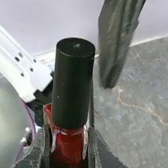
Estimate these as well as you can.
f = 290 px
What's farther from the viewpoint: the spot at (152, 104) or the small red polish bottle at (68, 148)? -> the spot at (152, 104)
How much greater is the camera distance to the spot at (150, 31) than to the spot at (83, 99)? -> 26.7 inches
Let me know whether the black cap at (74, 79) is farther from the camera than 3 inches. Yes or no? -> yes
The spot at (35, 161) or the spot at (154, 26): which one is farther away from the camera? -> the spot at (154, 26)
Quick one: depth of the spot at (28, 73)? -> 19.1 inches
Give me the range from the camera to the spot at (150, 1). -> 29.0 inches
what's the real distance the black cap at (74, 79) to the spot at (83, 99) -> 0.4 inches
Measure the small red polish bottle at (68, 148) to the spot at (154, 26), straight line. -> 28.2 inches
